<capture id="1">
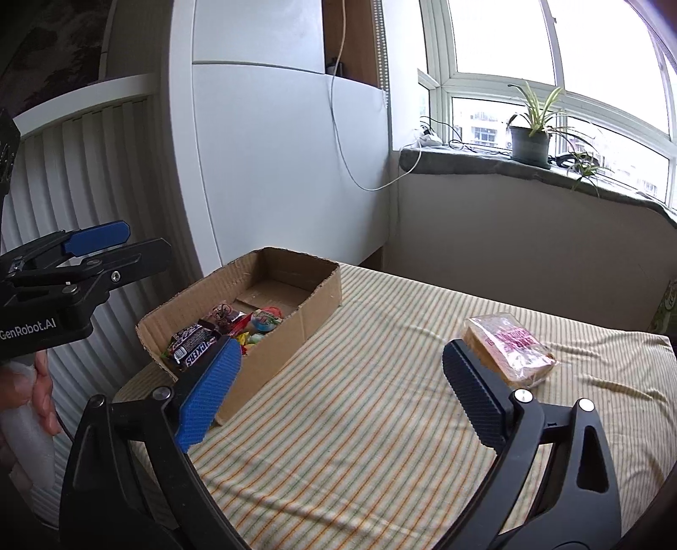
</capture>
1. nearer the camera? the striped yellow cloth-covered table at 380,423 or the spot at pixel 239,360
the spot at pixel 239,360
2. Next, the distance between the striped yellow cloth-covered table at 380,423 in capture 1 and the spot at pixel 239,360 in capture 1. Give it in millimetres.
167 millimeters
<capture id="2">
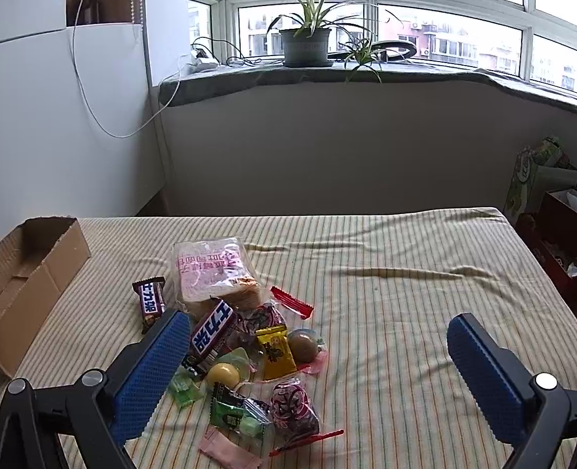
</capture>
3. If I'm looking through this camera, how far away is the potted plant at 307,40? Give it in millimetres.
719 millimeters
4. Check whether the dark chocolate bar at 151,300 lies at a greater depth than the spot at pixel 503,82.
no
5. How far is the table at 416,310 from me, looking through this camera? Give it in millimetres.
298 millimeters
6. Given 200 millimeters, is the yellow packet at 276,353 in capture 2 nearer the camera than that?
no
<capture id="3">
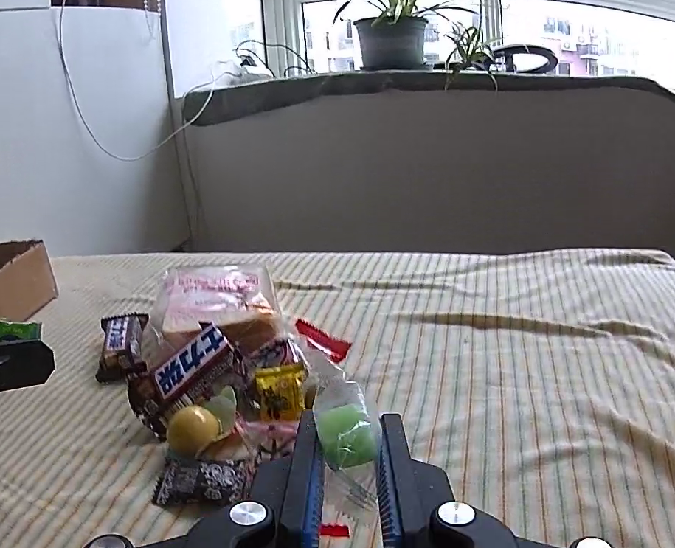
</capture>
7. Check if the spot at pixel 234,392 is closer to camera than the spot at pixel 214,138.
yes
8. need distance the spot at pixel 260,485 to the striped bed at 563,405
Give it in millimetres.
203 millimeters
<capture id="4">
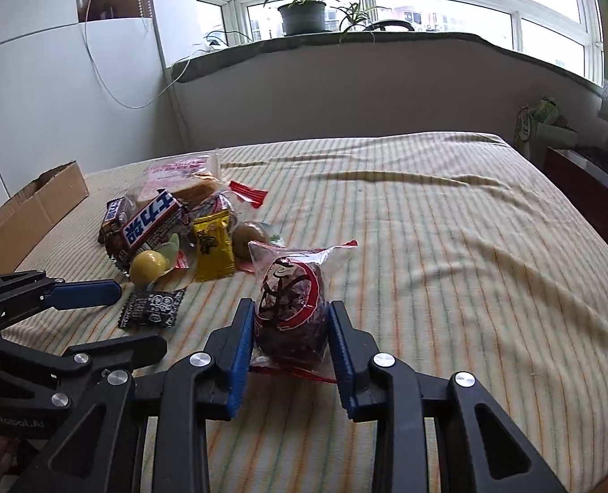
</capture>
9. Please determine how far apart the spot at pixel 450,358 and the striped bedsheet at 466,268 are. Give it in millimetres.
64 millimeters
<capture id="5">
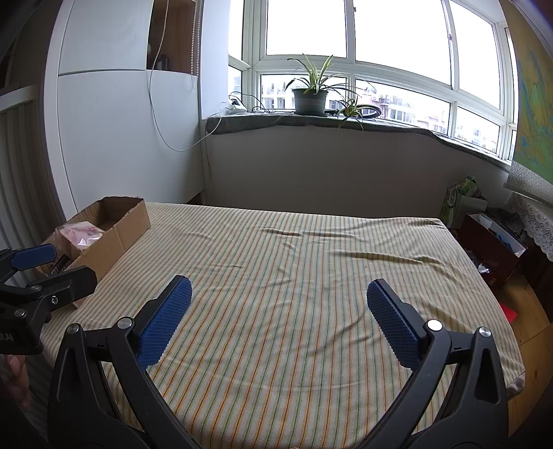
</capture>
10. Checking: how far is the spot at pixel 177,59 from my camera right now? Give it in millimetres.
622 millimeters
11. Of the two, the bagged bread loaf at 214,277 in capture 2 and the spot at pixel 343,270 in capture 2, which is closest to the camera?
the bagged bread loaf at 214,277 in capture 2
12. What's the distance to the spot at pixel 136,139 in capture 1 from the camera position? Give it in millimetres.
294 millimeters
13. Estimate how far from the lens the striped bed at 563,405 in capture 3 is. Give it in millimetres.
227 millimeters
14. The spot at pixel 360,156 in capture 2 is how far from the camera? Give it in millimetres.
796 millimeters
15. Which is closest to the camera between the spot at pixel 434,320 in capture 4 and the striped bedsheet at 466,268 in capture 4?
the spot at pixel 434,320 in capture 4
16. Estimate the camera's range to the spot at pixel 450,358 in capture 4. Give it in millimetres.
109 millimeters
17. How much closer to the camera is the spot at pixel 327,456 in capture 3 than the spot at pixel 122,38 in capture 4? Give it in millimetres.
363 millimeters
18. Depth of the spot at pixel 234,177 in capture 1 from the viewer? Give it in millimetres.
362 millimeters
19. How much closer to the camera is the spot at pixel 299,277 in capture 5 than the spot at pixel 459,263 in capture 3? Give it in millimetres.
126 millimeters
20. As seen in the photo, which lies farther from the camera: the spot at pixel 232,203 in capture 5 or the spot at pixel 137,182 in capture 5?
the spot at pixel 232,203 in capture 5
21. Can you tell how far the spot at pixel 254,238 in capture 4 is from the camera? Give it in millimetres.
177 millimeters
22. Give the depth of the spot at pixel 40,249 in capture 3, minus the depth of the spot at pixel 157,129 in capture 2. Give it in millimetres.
-436 millimeters
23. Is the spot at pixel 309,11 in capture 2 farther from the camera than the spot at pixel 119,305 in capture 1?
yes
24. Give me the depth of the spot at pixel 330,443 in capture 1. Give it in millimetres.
193 millimeters
